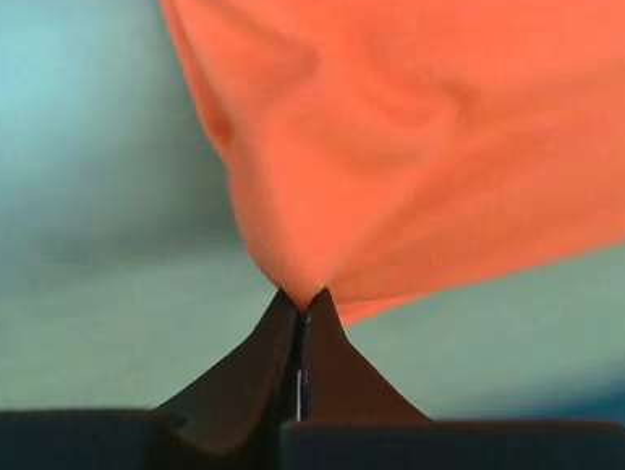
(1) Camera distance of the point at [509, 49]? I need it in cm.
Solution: 15.2
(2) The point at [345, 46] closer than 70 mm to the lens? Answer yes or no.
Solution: No.
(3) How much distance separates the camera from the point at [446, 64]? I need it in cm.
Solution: 15.2
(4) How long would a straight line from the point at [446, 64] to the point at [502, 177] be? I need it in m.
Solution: 0.038
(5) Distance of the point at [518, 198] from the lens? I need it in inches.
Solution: 6.9
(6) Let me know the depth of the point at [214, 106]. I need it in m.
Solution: 0.148
